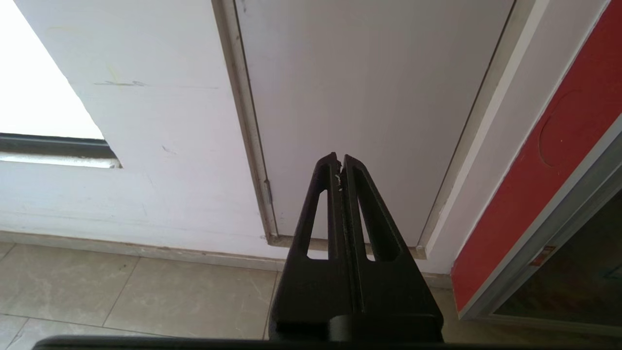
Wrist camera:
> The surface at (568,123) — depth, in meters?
0.570 m
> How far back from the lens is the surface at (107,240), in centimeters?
129.9 cm
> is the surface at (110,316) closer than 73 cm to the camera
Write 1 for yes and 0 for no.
0
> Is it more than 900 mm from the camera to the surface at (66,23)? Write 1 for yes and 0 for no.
0
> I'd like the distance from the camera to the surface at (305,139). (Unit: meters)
0.826 m
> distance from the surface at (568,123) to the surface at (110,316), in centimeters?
150.0 cm
